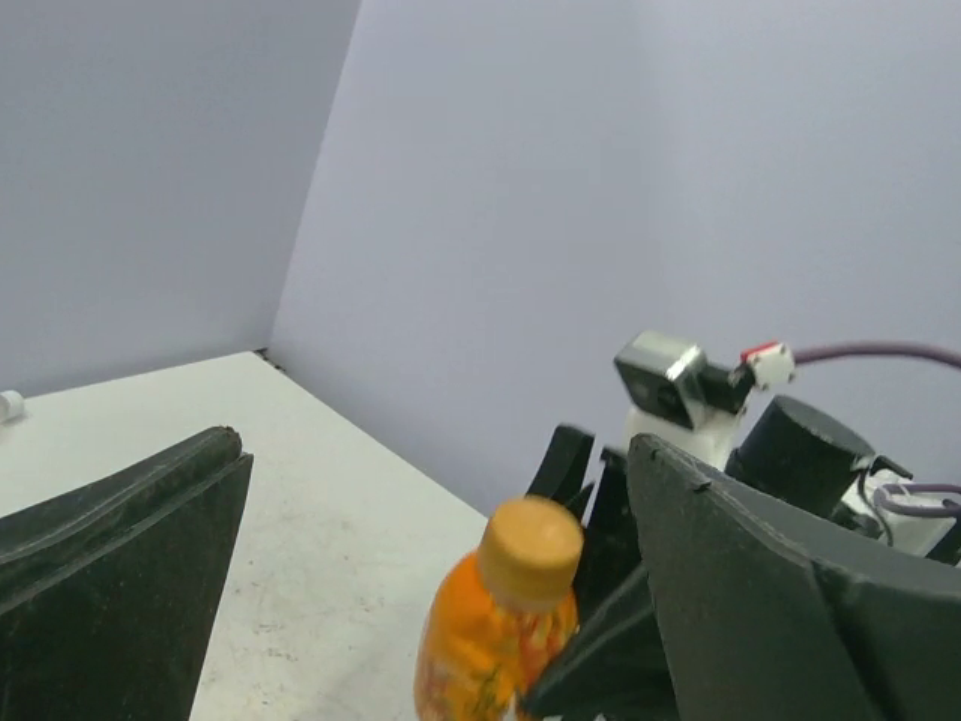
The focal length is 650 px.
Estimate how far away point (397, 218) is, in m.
0.949
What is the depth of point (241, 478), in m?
0.144
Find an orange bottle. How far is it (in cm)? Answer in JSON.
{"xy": [500, 627], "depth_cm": 25.6}
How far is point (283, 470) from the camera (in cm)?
82.8
